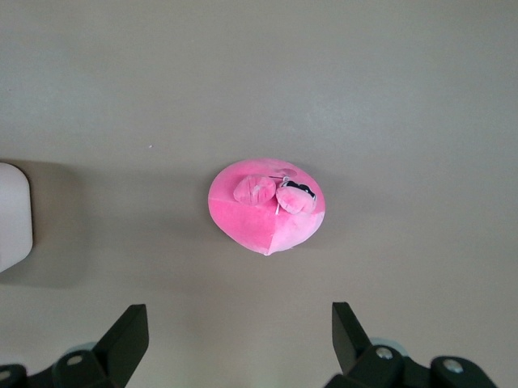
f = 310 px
**What's the move from fingertips to the toy near [267, 210], per gripper axis? Tell me briefly.**
2.2 cm right, 0.9 cm up and 26.4 cm forward, relative to the hand.

